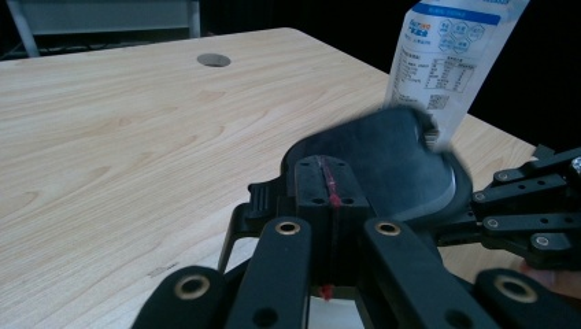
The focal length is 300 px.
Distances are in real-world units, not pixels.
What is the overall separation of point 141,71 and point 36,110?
127 mm

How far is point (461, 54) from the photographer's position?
0.830 feet

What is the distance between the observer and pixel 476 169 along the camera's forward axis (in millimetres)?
348

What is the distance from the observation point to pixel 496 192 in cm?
17.3

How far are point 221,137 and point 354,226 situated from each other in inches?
9.78

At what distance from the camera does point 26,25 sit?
1.181 m

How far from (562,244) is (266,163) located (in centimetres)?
21.7

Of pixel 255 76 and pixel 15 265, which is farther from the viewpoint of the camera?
pixel 255 76

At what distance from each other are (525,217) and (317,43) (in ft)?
1.667

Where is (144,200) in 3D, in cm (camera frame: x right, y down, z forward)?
(-11.3, 2.9, 23.1)

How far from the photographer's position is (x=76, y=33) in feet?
4.334

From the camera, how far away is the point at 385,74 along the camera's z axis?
1.716 ft

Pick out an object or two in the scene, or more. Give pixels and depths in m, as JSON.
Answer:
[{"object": "black lid", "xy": [384, 161], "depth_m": 0.127}]

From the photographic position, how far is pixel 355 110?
404 mm

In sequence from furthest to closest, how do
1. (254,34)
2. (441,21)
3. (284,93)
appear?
(254,34) → (284,93) → (441,21)

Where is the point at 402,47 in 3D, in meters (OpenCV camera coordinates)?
(0.102, -0.106, 0.268)

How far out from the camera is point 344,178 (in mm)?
93

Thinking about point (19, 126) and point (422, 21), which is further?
point (19, 126)
